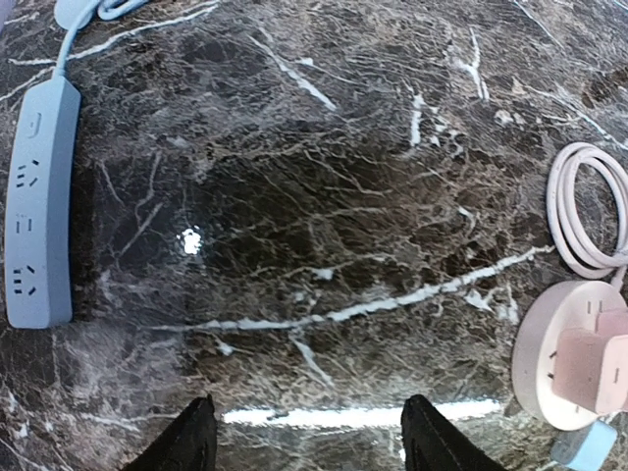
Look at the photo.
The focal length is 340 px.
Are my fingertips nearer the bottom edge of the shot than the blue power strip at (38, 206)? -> Yes.
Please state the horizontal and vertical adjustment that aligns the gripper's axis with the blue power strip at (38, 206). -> It's 6.7 inches left and 1.5 inches up.
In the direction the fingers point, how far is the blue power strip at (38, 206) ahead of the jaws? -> The blue power strip at (38, 206): 3.7 inches.
